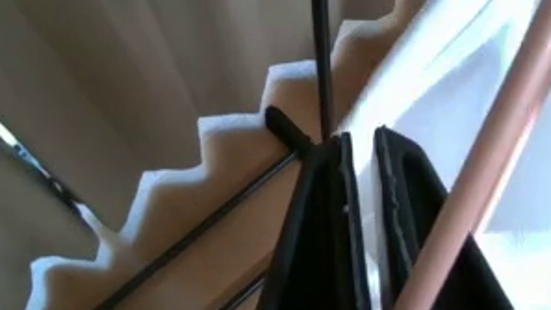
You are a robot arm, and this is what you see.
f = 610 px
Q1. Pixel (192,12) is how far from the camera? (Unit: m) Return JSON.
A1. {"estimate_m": 0.97}

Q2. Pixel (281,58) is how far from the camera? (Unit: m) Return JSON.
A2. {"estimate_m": 1.28}

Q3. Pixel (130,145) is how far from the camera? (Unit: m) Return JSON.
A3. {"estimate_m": 1.14}

